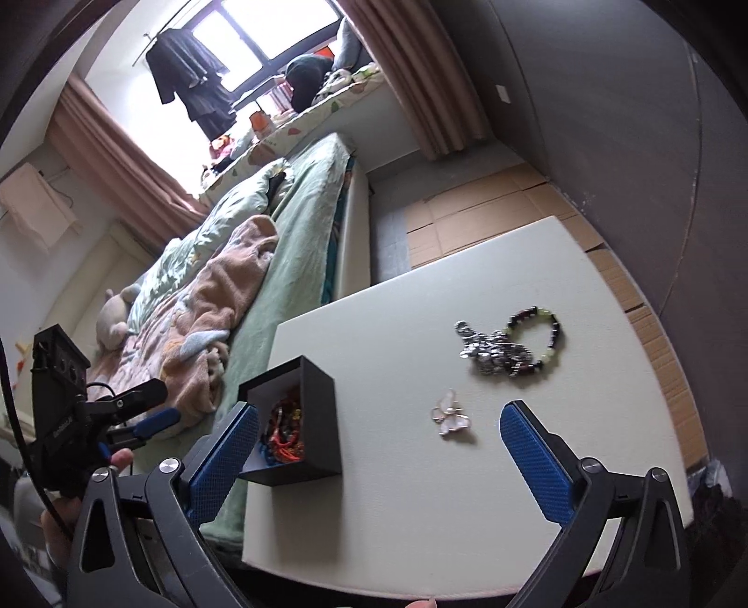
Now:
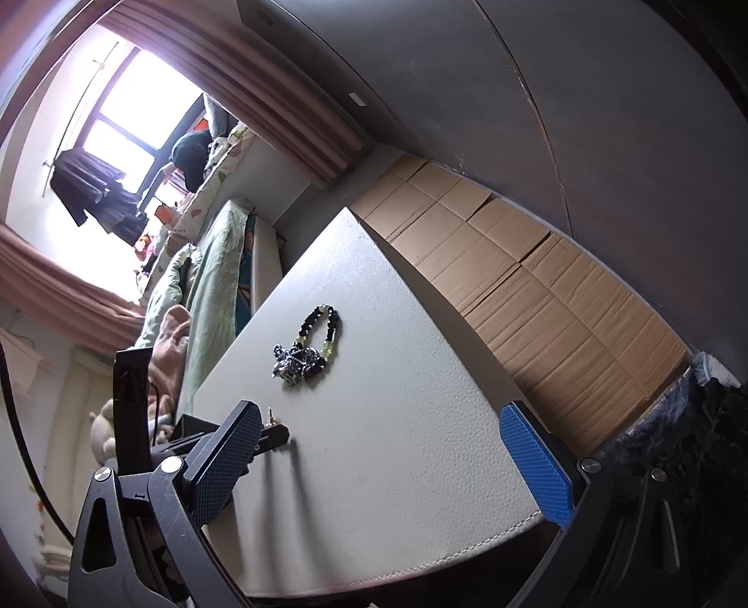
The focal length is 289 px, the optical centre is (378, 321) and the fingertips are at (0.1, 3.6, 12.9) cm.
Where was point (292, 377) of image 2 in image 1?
[495, 368]
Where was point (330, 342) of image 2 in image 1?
[553, 350]
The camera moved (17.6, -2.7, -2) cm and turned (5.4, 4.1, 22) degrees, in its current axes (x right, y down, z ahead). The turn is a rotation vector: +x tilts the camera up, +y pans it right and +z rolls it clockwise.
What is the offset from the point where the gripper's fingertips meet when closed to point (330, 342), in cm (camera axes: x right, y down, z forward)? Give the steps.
Match in image 1: (553, 350)
Lens distortion: too large to triangulate
Estimated depth ≈ 24.1 cm
Right of the camera = (x - centre x) × depth / focal length = (330 - 378) × 24.1 / 289 = -4.0 cm
Down from the camera = (y - centre y) × depth / focal length = (342 - 321) × 24.1 / 289 = 1.8 cm
From the fingertips = (right, down, depth) - fingertips = (-4.0, 1.8, 24.1) - (0.1, 3.6, 12.9) = (-4.1, -1.8, 11.2) cm
Would closing now pinch that exact spot? no
